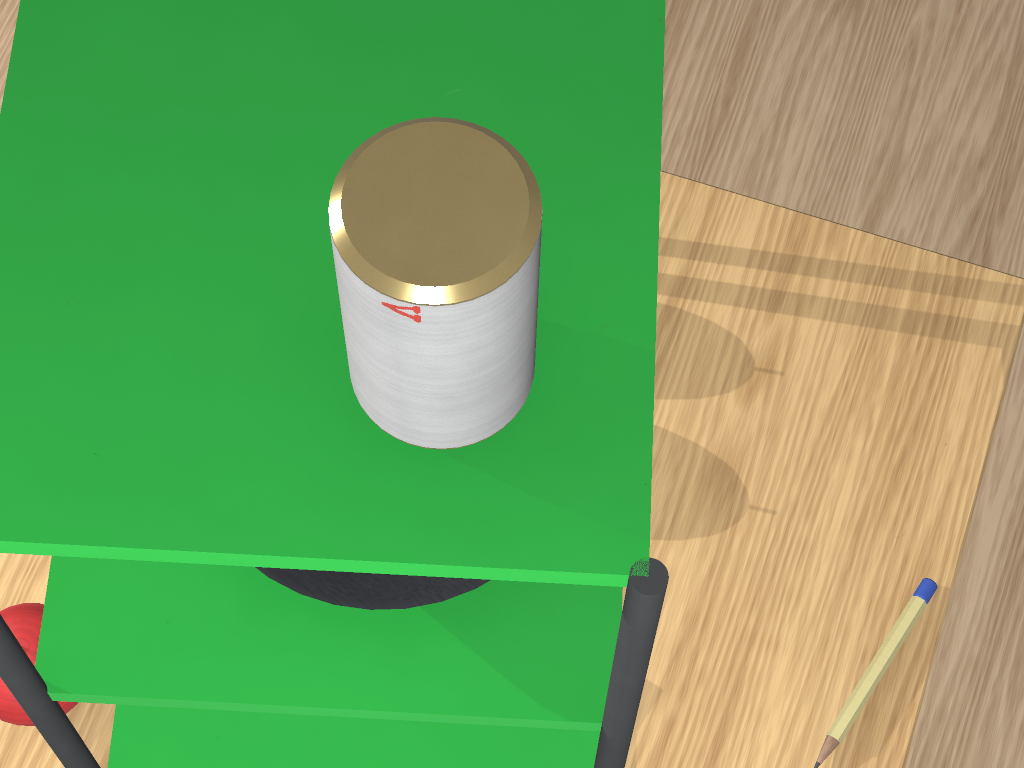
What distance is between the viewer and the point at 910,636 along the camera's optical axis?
134.1 centimetres

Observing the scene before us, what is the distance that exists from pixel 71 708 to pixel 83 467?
571 mm

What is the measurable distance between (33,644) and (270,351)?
551mm

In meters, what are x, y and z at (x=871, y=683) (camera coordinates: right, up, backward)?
(0.220, -0.183, -1.318)

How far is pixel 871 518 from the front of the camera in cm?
137.3

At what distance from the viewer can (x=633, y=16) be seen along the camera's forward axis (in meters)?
0.83

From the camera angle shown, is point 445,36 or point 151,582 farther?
point 151,582

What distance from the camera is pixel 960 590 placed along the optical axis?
221.3cm

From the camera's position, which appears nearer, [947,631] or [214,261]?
[214,261]

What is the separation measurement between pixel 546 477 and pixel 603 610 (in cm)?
19.3

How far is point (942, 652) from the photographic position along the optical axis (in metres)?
2.19

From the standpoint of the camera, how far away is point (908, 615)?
133.6 cm

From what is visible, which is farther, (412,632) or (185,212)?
(412,632)

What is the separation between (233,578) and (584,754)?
0.821 ft

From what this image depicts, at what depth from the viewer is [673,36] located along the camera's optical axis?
2.49m

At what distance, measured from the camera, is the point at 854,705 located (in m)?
1.31

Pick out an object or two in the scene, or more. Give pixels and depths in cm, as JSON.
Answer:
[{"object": "can", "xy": [438, 279], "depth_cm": 65.0}]

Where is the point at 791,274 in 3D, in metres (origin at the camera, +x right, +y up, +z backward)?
(0.188, 0.073, -1.445)
